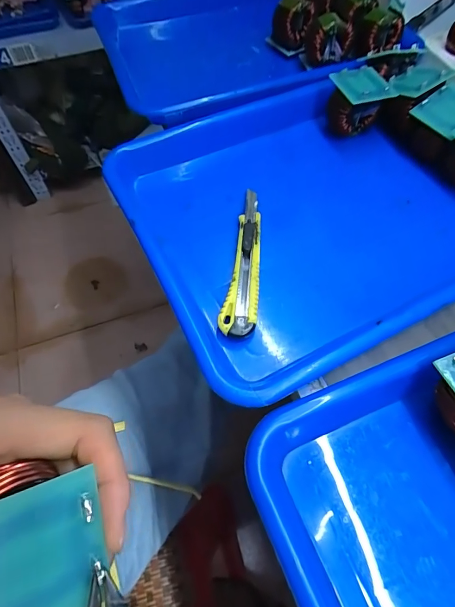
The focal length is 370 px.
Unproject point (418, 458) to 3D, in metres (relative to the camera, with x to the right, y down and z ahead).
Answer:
(0.109, 0.088, 0.210)

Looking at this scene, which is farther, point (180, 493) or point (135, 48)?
point (135, 48)

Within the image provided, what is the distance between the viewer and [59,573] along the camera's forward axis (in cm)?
11.5

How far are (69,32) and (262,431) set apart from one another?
1.231 m

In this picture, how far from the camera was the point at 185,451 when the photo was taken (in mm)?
439

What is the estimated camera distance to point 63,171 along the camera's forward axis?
1.220 meters

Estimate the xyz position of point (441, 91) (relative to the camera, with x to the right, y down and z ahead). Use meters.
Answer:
(0.187, -0.185, 0.320)

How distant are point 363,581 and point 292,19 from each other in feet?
1.708

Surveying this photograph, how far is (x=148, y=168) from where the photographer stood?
1.085 ft

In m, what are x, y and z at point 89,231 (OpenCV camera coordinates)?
(-0.540, -0.282, 1.438)

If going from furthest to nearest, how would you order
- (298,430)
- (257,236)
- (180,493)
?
(180,493)
(257,236)
(298,430)

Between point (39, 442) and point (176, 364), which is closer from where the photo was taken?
point (39, 442)

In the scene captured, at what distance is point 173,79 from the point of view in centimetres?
62.0

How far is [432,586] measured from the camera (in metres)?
0.181

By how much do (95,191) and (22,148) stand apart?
0.862ft

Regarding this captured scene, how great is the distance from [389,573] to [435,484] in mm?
52

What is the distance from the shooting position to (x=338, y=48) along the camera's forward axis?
15.77 inches

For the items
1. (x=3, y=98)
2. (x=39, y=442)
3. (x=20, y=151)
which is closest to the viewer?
(x=39, y=442)

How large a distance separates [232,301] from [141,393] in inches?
9.65

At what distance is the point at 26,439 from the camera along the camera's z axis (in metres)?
0.127

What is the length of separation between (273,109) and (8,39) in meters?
0.991

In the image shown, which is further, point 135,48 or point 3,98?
point 3,98

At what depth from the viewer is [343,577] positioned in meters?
0.181
